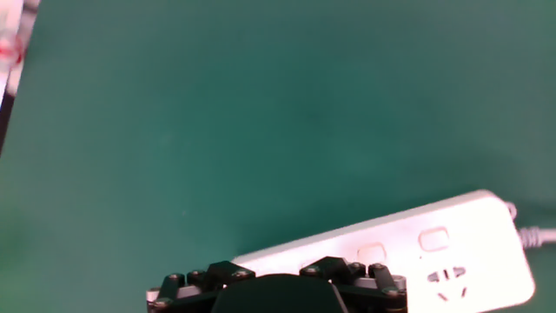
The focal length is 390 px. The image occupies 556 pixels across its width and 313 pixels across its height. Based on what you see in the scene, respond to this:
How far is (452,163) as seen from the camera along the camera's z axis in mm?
274

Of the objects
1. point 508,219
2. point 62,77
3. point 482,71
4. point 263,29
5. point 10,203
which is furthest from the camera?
point 10,203

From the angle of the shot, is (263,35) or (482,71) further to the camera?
(263,35)

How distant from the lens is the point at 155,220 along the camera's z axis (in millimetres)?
334

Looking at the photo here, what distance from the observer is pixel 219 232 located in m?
0.321

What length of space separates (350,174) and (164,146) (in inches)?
6.03

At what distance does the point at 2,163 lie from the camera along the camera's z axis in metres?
0.365

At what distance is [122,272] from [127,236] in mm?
34

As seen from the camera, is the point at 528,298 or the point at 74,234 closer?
the point at 528,298

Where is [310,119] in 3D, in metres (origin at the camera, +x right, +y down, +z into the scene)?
(0.022, -0.032, 0.294)

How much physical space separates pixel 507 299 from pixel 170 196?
0.837 feet

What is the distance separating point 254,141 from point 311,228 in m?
0.080

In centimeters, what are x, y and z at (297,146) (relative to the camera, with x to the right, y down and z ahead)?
(1.2, -1.2, 29.8)

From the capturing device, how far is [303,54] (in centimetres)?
29.1

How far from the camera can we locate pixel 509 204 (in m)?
0.264

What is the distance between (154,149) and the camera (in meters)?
0.327

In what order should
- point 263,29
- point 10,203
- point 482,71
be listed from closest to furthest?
point 482,71
point 263,29
point 10,203

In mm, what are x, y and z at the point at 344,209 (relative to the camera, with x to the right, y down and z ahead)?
(47, 35, 294)

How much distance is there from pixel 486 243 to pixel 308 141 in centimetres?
13.6

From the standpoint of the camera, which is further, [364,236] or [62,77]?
[62,77]

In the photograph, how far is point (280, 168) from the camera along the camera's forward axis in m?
0.303

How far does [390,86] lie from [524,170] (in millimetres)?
105

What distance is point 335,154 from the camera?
0.292 metres
